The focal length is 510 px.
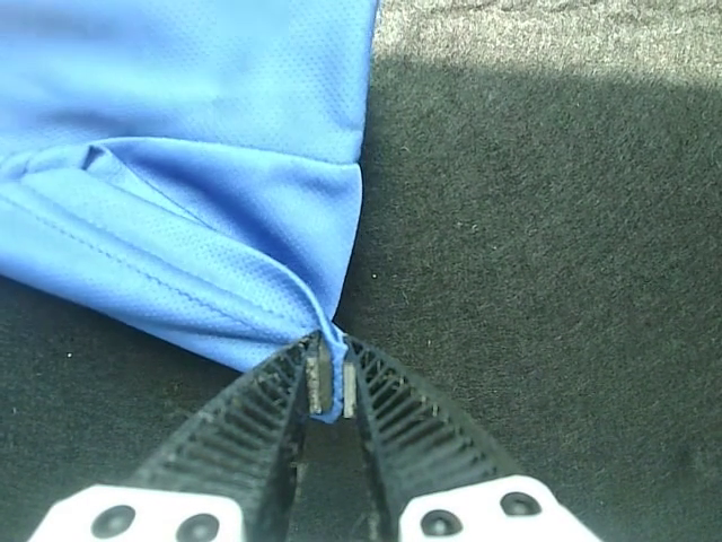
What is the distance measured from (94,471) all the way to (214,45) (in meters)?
0.154

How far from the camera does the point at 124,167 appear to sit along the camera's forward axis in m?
0.160

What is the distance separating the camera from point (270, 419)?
10.1 centimetres

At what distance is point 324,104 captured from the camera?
6.02 inches

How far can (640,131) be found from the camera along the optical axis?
0.184 meters

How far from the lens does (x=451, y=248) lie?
185 mm

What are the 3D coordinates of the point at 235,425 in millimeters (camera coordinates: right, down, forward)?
(-26, 29, 98)

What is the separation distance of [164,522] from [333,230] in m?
0.100

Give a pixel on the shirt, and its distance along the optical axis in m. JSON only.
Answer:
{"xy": [192, 169], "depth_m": 0.157}

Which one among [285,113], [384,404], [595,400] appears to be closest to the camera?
[384,404]

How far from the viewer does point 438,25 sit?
17.3 centimetres

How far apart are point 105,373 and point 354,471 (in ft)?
0.320

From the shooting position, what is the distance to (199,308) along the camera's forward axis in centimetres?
15.0

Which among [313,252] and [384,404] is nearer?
[384,404]

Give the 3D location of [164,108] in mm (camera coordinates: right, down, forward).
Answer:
(-64, -50, 156)

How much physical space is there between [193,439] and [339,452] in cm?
10.9

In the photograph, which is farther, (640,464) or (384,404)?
(640,464)

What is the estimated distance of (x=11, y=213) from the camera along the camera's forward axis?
0.503 ft
